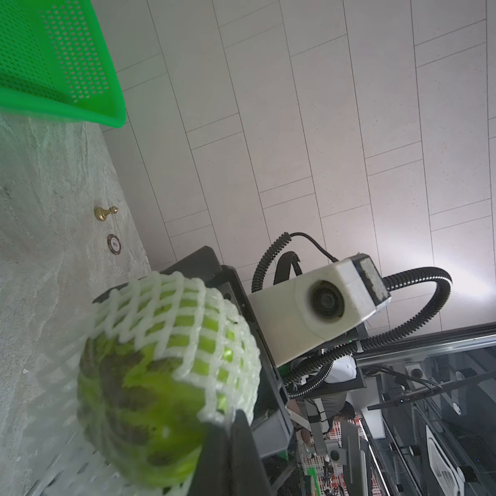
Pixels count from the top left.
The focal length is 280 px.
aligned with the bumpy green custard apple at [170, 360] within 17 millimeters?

No

